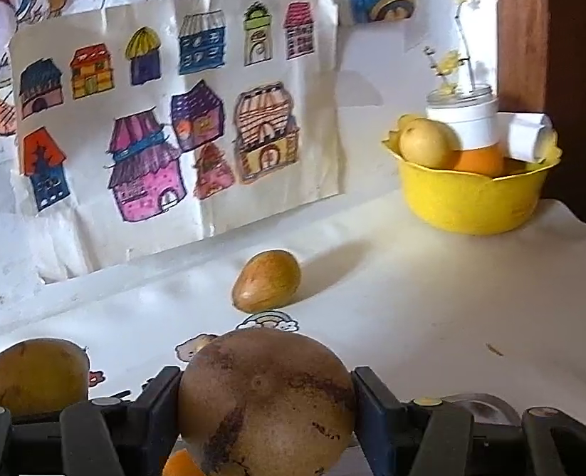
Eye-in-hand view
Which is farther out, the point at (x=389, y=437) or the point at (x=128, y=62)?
The point at (x=128, y=62)

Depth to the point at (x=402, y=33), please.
0.636 metres

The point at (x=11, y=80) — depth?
0.424 metres

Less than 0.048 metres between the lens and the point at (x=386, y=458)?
No

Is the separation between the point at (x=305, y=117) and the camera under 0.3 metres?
No

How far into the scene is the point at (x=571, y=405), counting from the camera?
0.369 metres

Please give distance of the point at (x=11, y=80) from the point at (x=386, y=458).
0.466 metres

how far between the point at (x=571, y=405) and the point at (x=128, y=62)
0.492 metres

